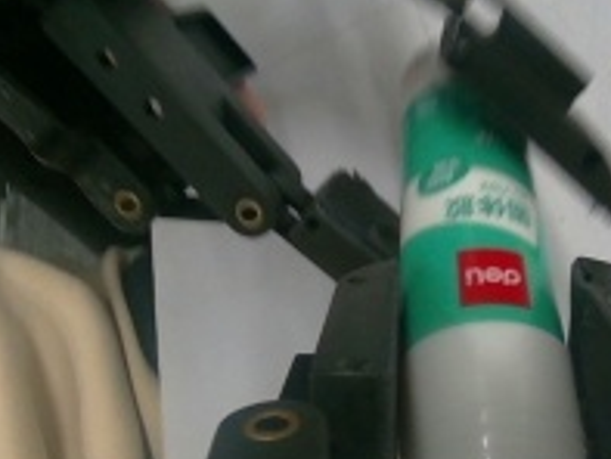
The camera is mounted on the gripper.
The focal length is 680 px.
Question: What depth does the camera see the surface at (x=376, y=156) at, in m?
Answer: About 0.202m.

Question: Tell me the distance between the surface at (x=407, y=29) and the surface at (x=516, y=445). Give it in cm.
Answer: About 17.3cm.

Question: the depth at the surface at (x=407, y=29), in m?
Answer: About 0.220m.

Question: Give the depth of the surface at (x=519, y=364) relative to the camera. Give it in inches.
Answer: About 3.0in.

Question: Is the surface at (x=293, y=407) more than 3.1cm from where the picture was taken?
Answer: Yes.

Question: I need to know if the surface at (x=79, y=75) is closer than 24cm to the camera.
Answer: Yes.

